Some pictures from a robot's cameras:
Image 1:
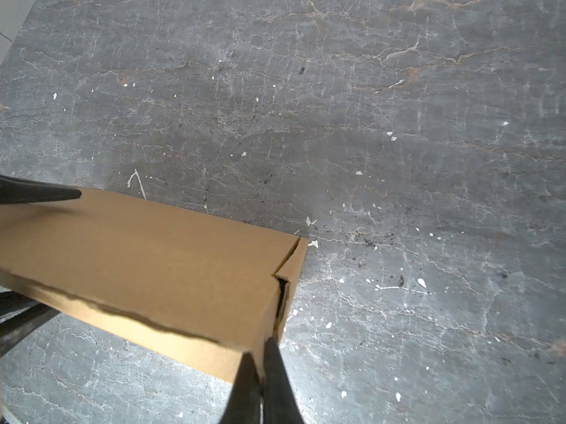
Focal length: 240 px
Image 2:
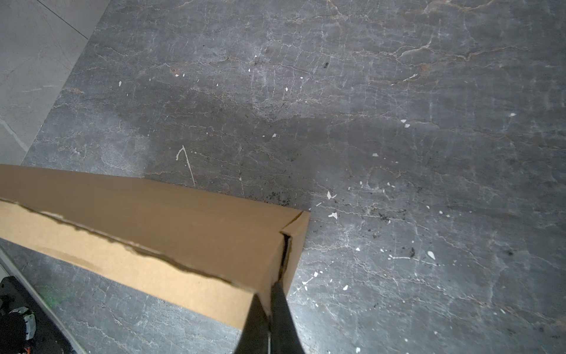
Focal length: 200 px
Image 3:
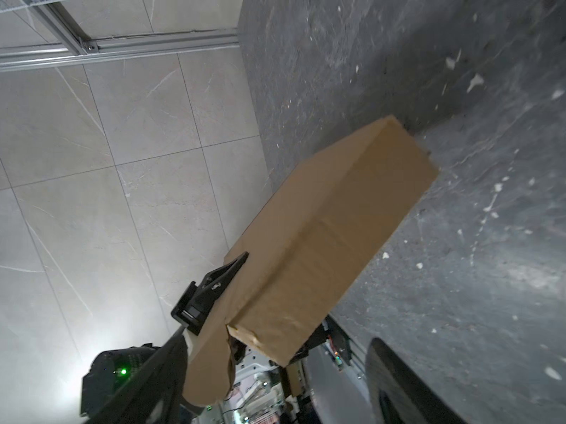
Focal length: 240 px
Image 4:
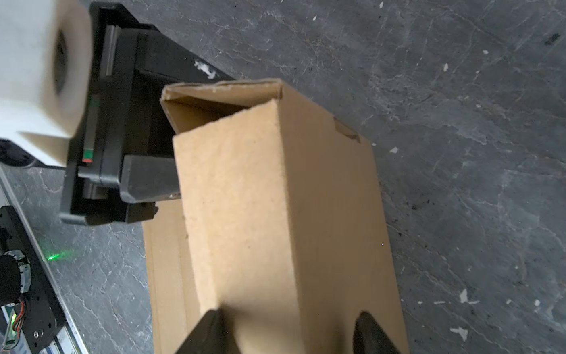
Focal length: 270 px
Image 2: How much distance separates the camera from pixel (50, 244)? 10.6 cm
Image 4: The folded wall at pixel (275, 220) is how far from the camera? 8.3 cm
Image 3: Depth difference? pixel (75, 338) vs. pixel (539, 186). 53.0 cm
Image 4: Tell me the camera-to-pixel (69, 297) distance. 36.7 cm
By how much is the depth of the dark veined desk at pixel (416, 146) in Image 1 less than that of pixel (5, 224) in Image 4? 13.7 cm
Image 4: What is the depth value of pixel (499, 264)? 18.8 cm
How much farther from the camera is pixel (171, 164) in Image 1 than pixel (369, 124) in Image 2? 4.2 cm
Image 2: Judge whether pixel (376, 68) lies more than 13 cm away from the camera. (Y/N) Y
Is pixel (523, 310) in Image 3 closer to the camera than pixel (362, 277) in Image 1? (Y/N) Y
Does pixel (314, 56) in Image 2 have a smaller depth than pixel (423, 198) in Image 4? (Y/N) N
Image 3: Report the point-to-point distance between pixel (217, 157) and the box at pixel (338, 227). 69.1 cm
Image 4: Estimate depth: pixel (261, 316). 8.4 cm
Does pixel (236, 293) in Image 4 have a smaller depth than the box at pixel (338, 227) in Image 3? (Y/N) Y
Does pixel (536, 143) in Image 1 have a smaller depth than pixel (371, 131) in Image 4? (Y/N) N
